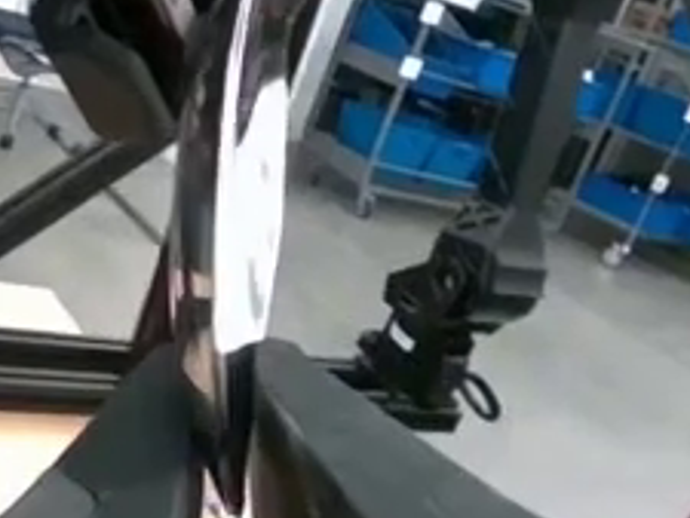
[request] Would you say the spot at pixel (x=391, y=75) or the spot at pixel (x=495, y=442) is farther from the camera?
1: the spot at pixel (x=391, y=75)
2: the spot at pixel (x=495, y=442)
[reply] 1
[request] Camera distance of the spot at pixel (x=483, y=237)?
1: 0.54 m
2: 0.76 m
[reply] 2
[request] Nearer to camera: the spot at pixel (x=593, y=216), or the spot at pixel (x=75, y=35)?
1: the spot at pixel (x=593, y=216)
2: the spot at pixel (x=75, y=35)
[reply] 2
[request] dist the spot at pixel (x=593, y=216) to the spot at pixel (x=75, y=35)?
1: 5.51 m
2: 11.09 m
[reply] 1
[request] what is distance of the spot at pixel (x=111, y=246) to the camera
1: 3.44 m
2: 5.24 m
3: 7.99 m
[reply] 1
